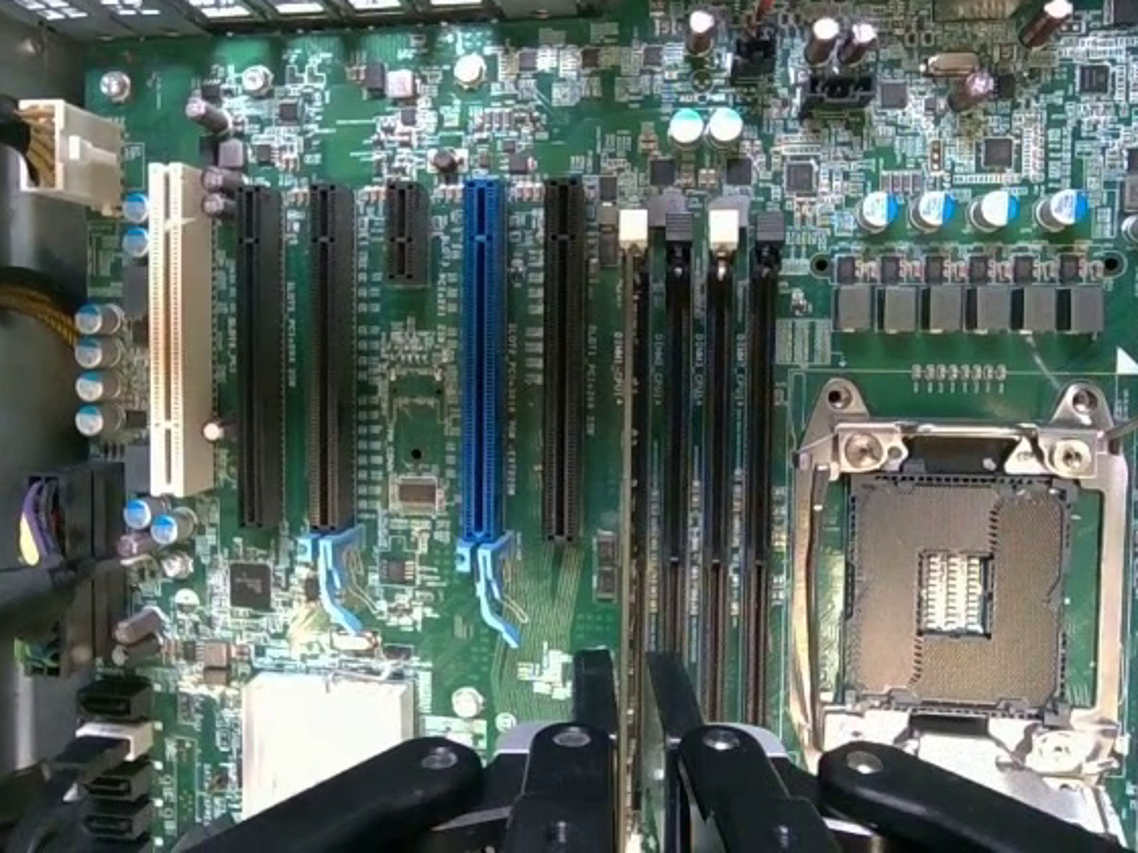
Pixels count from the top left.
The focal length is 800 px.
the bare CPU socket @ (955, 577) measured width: 4.9 centimetres.
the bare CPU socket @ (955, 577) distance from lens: 19.4 centimetres.
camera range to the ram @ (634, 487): 19.7 centimetres.
